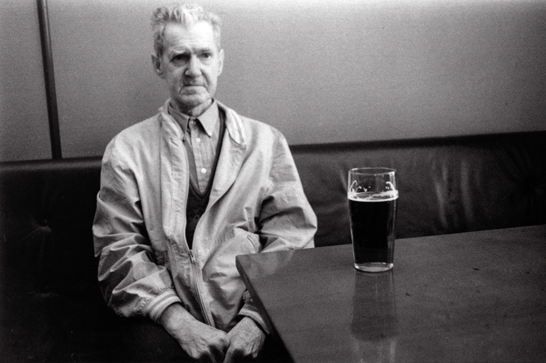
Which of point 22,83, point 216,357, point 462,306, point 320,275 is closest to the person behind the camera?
point 462,306

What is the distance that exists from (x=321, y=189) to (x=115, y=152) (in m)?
0.67

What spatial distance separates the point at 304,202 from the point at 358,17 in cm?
84

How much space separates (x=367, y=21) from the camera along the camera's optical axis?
1.97 m

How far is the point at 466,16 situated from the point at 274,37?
80 cm

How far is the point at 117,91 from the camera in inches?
71.2

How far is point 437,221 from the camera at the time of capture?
180 centimetres

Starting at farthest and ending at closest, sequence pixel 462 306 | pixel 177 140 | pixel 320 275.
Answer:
pixel 177 140, pixel 320 275, pixel 462 306

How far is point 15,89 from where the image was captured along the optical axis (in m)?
1.73

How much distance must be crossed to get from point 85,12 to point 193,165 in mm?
703

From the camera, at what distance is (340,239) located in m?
1.73

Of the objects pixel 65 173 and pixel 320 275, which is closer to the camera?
pixel 320 275

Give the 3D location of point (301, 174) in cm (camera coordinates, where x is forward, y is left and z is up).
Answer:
(170, -9, 2)

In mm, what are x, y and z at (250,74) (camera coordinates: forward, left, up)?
(1914, 85, 400)

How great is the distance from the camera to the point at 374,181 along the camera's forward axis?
913 millimetres

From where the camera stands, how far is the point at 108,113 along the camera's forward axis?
1.82m

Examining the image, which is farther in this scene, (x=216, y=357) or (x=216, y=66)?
(x=216, y=66)

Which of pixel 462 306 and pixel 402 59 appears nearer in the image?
pixel 462 306

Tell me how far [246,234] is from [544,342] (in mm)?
926

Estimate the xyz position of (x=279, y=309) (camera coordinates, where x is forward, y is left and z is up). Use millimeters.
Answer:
(761, -10, -190)

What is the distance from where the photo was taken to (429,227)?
5.88ft

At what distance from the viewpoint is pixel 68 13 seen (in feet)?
5.66

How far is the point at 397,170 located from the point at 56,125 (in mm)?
1192
